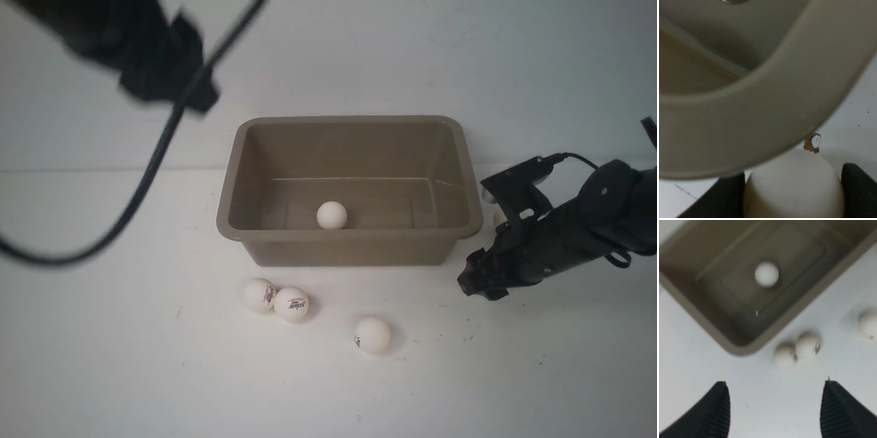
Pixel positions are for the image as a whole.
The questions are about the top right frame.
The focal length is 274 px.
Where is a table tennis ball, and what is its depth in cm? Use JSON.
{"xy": [792, 188], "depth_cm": 9.4}
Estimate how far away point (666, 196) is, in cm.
13.6
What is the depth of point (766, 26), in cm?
14.4
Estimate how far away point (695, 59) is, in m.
0.14
